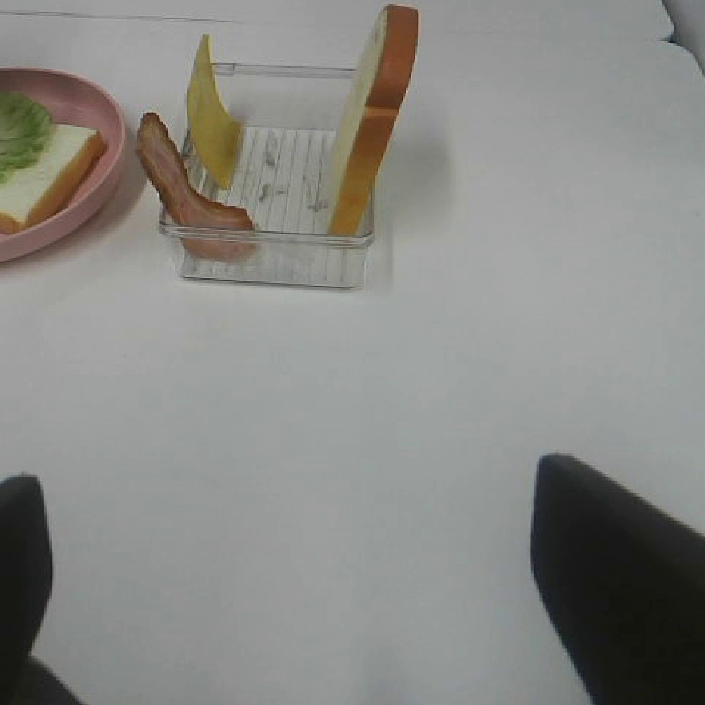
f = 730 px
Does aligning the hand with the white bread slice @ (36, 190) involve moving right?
Nope.
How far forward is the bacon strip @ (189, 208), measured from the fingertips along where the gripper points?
Roughly 35.5 cm.
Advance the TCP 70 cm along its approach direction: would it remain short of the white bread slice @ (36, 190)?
Nope.
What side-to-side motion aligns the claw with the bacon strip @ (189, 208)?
That's 4.9 cm left.
